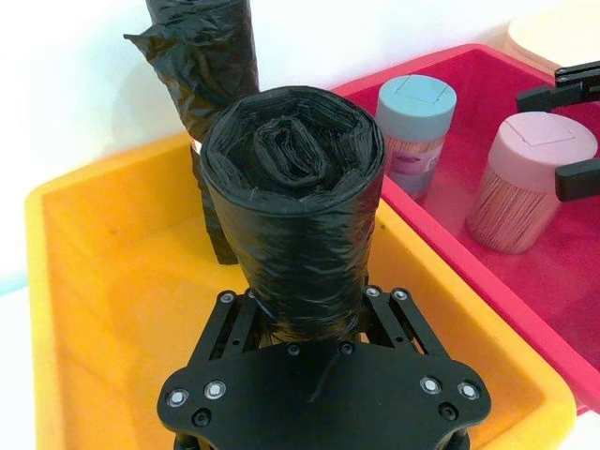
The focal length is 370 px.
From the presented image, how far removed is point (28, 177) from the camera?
0.227 meters

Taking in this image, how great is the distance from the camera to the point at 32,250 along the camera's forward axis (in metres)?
0.191

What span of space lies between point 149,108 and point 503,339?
22.7 centimetres

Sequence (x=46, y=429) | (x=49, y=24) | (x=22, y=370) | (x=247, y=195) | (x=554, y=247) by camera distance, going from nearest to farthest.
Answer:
(x=247, y=195)
(x=46, y=429)
(x=49, y=24)
(x=22, y=370)
(x=554, y=247)

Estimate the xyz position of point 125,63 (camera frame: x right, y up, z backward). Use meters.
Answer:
(-0.097, 0.091, -0.204)

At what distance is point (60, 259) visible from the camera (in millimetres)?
207

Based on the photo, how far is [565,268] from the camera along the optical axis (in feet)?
0.802

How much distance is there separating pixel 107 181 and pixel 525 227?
0.271 metres

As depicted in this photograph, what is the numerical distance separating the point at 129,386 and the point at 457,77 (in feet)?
1.128

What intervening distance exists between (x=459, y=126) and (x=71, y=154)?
12.70 inches

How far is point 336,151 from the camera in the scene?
0.332 feet

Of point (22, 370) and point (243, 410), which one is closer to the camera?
point (243, 410)

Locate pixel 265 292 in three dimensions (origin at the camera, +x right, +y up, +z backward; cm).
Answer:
(-1.1, -2.2, -11.9)

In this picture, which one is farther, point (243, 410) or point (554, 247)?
point (554, 247)

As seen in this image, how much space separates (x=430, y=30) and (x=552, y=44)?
97 mm

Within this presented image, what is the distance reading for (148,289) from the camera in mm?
255

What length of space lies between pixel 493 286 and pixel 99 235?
25.0 centimetres

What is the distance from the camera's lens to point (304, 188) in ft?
0.339

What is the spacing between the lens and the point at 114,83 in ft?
0.684

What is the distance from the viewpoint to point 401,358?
0.353 feet

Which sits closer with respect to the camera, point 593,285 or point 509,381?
point 509,381

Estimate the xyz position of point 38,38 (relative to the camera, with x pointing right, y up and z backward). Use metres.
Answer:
(-0.128, 0.092, -0.179)

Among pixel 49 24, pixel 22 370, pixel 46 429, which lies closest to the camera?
pixel 46 429
